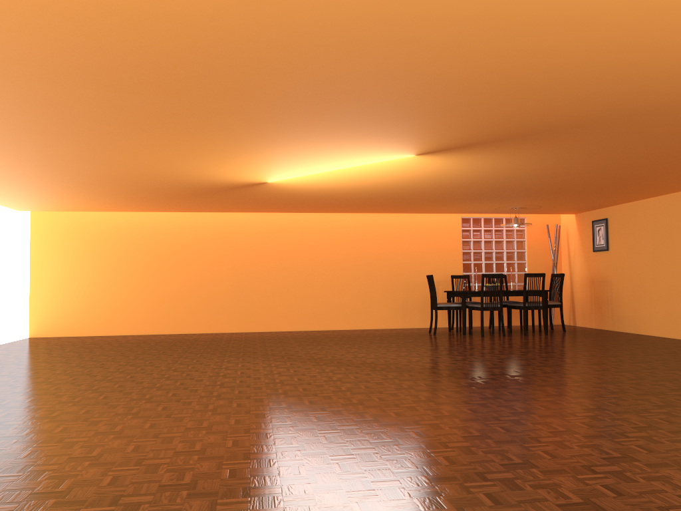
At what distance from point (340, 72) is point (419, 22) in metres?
0.61

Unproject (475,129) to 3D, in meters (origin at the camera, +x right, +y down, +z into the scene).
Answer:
(0.90, -0.84, 3.93)

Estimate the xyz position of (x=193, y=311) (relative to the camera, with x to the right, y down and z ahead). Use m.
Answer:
(-2.14, 0.81, 8.55)

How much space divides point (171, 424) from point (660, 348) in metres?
5.10

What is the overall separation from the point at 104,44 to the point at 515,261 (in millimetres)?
7898

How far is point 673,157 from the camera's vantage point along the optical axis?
16.1 ft

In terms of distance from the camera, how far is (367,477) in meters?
2.13

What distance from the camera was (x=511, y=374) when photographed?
14.6 ft

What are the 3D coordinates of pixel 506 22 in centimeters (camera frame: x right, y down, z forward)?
(65, -91, 231)

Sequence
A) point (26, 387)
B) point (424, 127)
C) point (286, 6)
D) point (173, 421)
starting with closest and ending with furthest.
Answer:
point (286, 6) → point (173, 421) → point (424, 127) → point (26, 387)

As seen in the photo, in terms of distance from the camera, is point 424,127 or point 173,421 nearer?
point 173,421

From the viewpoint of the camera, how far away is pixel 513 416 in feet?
10.1

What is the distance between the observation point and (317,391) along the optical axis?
3.84 metres

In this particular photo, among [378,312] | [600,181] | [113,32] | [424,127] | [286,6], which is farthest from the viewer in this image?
[378,312]

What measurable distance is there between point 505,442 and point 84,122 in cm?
303

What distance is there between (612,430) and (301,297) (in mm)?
6335

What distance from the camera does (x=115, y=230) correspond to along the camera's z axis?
8.45 metres

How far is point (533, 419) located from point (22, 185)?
17.4 ft

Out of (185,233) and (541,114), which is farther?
(185,233)

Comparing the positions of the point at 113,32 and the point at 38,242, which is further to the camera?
the point at 38,242

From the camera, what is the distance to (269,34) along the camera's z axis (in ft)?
7.85

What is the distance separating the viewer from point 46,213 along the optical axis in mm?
8319

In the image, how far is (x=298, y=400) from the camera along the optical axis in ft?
11.7
